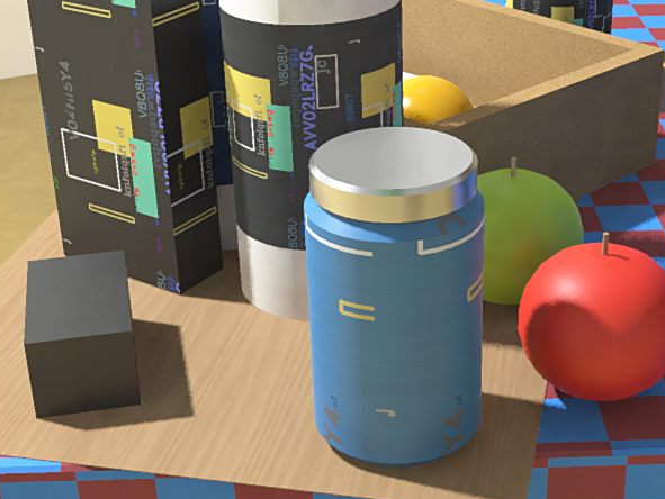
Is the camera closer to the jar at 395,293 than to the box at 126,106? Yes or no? yes
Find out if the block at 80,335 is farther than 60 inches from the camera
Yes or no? no
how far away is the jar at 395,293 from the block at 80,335 ~6.2 inches
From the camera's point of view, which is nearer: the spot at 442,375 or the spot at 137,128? the spot at 442,375
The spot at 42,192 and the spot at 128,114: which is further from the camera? the spot at 42,192
